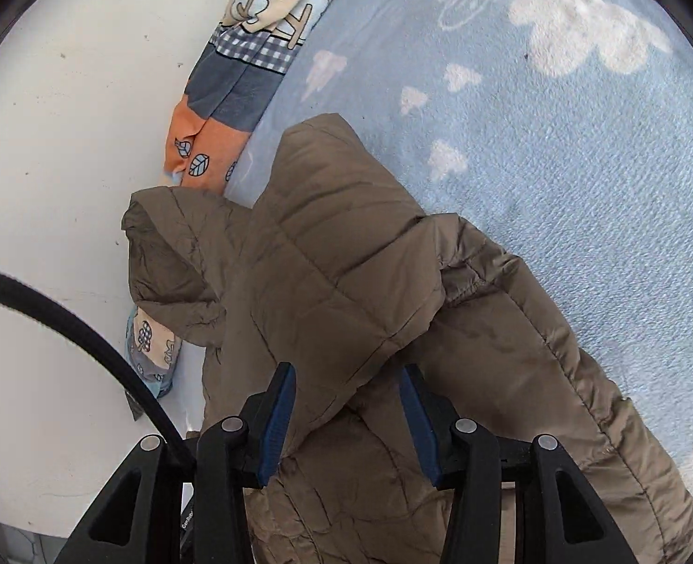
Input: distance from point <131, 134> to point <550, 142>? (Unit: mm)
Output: 1064 millimetres
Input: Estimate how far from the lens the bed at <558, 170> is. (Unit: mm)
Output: 103 millimetres
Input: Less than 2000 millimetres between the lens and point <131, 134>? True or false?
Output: True
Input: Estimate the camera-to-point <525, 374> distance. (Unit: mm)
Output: 101 millimetres
